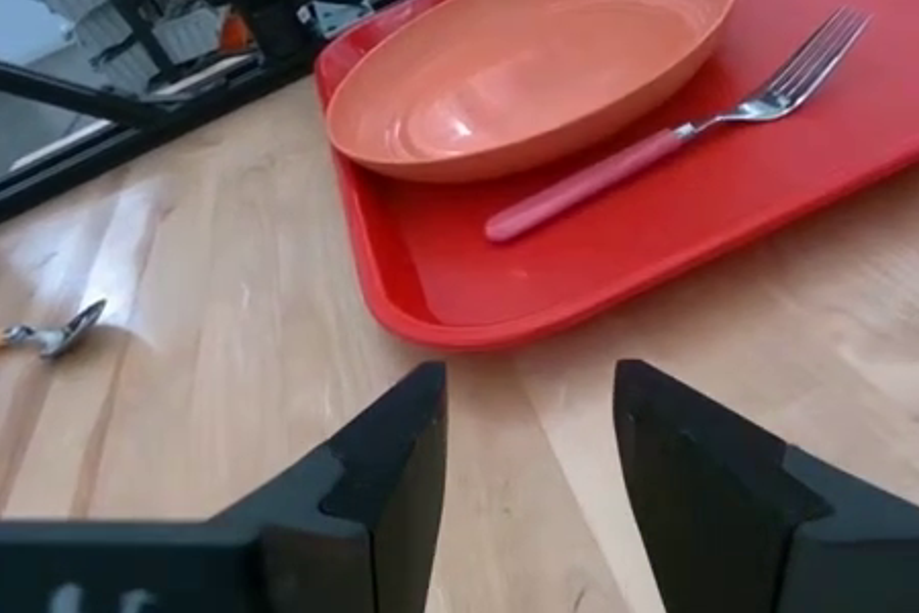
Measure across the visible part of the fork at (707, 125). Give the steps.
Real span ≈ 18.7 cm
Edges: (524, 234), (861, 34)
Span in the image = √((861 - 524)² + (234 - 34)²) = 392 px
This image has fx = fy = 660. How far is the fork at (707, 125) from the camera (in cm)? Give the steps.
Distance from the camera = focal length · real span / span in the image = 660 · 18.7 / 392 = 31.5 cm
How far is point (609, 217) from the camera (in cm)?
29.0
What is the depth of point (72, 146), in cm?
61.3
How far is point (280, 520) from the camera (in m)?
0.057
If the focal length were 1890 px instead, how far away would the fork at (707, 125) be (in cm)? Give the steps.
Distance from the camera = focal length · real span / span in the image = 1890 · 18.7 / 392 = 90.2 cm
